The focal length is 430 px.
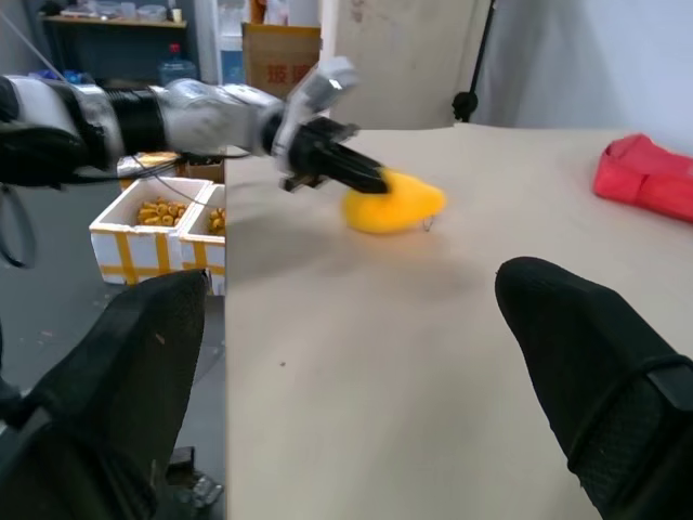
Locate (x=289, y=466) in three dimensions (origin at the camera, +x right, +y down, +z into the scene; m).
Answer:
(-0.023, 0.108, 0.219)

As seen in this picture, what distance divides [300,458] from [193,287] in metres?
0.17

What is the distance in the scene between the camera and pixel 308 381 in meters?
0.27

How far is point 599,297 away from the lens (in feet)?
0.24

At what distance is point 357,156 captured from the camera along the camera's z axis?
1.310 ft

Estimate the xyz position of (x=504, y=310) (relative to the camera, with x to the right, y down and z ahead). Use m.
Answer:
(0.039, 0.013, 0.099)

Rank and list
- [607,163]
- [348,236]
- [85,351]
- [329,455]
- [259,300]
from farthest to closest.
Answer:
[607,163] → [348,236] → [259,300] → [329,455] → [85,351]

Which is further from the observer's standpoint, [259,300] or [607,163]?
[607,163]

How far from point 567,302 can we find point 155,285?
0.07 metres

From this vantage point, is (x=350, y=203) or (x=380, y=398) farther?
(x=350, y=203)

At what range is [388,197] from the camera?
38.9 centimetres

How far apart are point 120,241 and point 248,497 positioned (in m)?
1.20

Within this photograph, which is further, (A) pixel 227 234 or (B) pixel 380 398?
(A) pixel 227 234

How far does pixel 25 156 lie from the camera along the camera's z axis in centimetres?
31.1

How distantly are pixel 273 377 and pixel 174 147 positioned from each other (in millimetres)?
243

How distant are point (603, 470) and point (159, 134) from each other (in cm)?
40.0

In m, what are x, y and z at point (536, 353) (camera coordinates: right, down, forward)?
(0.040, 0.020, 0.085)

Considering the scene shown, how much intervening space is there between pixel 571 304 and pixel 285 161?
0.36 meters

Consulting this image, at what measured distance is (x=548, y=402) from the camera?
0.266ft

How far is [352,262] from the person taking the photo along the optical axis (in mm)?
387

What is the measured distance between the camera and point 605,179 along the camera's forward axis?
56.8cm

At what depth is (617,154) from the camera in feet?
2.04

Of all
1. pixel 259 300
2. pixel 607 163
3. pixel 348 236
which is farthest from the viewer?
pixel 607 163
